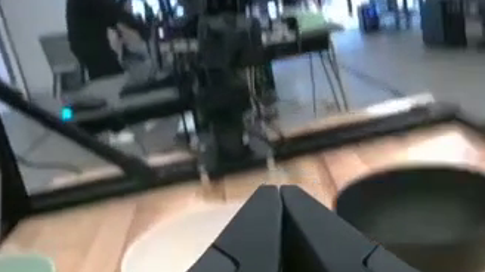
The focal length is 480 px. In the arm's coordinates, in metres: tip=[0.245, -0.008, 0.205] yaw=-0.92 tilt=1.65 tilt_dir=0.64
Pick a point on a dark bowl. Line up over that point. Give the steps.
Dark bowl: pixel (431, 212)
Spot straight below the gripper: below the image
Offset right in the image ≈ 0.138 m
Offset up in the image ≈ 0.326 m
Image right, in the arm's axes = (cos(yaw), sin(yaw)) = (cos(-0.92), sin(-0.92)) = (0.606, -0.796)
Image up, in the arm's axes = (-sin(yaw), cos(yaw)) = (0.796, 0.606)
Move = offset right × image right + offset up × image up = 0.138 × (0.606, -0.796) + 0.326 × (0.796, 0.606) = (0.343, 0.088) m
Goal = tip + move = (0.245, -0.008) + (0.343, 0.088) = (0.588, 0.080) m
Distance to move = √(0.343² + 0.088²) = 0.354 m
Lined up before the move (within 0.02 m)? 0.354 ≥ 0.02, so no
